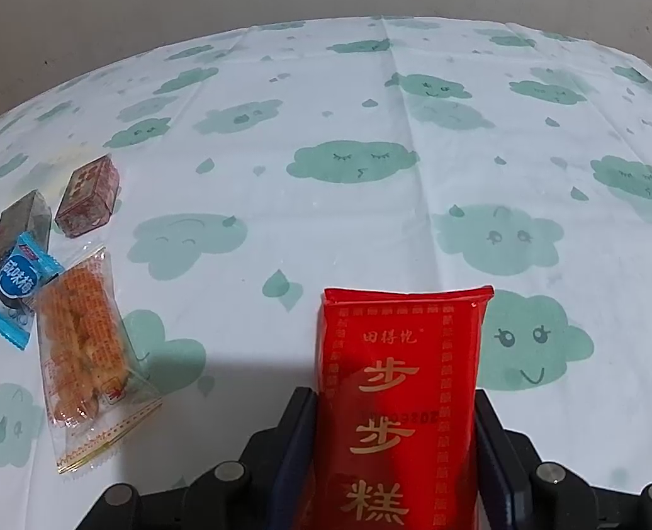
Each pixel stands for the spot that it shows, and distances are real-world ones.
(1) Tell me the distance between the spot at <219, 377> and the spot at <65, 410>. Round it.
Solution: Roughly 7 cm in a straight line.
(2) The spot at <275, 505>: more than 4 cm from the lens or not? Reply YES or NO.
Solution: YES.
(3) Compute the depth of the spot at <362, 483> in camera coordinates. Round it.
Solution: About 9 cm from the camera.
(4) Distance from the spot at <188, 226> to the spot at <413, 113>? Round it.
Solution: About 16 cm.
